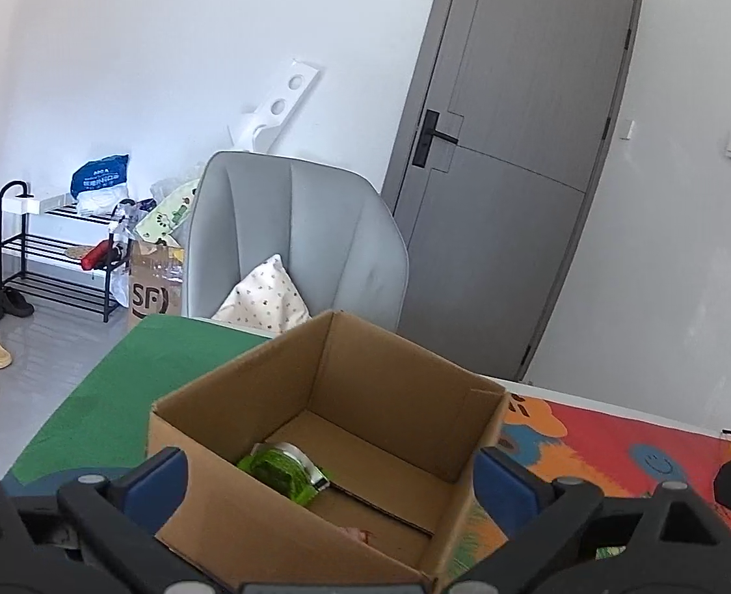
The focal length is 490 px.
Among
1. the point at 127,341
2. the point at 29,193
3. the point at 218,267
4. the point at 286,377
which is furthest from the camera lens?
the point at 29,193

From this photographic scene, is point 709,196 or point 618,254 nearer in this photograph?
point 709,196

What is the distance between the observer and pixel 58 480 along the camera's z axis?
25.2 centimetres

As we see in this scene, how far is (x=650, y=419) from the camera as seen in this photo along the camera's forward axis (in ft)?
2.003

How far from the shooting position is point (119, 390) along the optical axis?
36.1cm

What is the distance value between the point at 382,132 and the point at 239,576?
69.50 inches

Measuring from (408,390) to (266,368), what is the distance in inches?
4.55

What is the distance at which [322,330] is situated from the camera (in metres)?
0.366

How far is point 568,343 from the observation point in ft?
5.950

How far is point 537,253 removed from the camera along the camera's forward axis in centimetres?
195.7

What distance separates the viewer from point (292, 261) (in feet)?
3.056

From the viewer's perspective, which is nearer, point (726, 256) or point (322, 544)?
point (322, 544)

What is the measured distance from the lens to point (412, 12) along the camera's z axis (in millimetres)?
1626

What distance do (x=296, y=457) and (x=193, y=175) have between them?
1.751 metres

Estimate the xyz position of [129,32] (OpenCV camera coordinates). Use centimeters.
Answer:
(-93.4, -111.1, 159.8)

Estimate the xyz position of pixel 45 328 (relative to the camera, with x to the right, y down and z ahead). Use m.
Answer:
(-1.269, 0.103, 1.623)

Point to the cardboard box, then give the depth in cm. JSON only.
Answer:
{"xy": [339, 423], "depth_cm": 39.3}

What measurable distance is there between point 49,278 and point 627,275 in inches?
93.43
